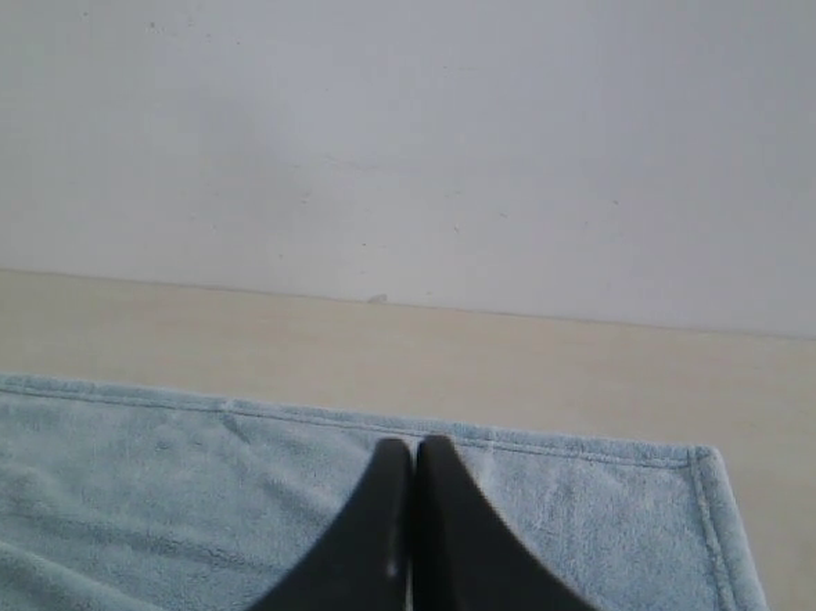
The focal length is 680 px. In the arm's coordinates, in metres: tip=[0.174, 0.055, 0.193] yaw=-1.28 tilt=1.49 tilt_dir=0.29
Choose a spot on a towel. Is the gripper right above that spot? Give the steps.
Towel: at (146, 511)
Spot straight below the gripper: below the picture
Offset right in the picture ≈ -0.174 m
Offset up in the picture ≈ 0.237 m
Picture right, in the arm's axes = (cos(yaw), sin(yaw)) = (cos(-1.28), sin(-1.28)) = (0.287, -0.958)
Picture up, in the arm's axes = (-sin(yaw), cos(yaw)) = (0.958, 0.287)
Move = offset right * picture right + offset up * picture up = -0.174 * (0.287, -0.958) + 0.237 * (0.958, 0.287) = (0.177, 0.235) m
New position = tip + move = (0.174, 0.055) + (0.177, 0.235) = (0.351, 0.290) m
Distance to move = sqrt(0.177^2 + 0.235^2) = 0.294 m
Lined up (within 0.02 m)? 0.294 >= 0.02, so no
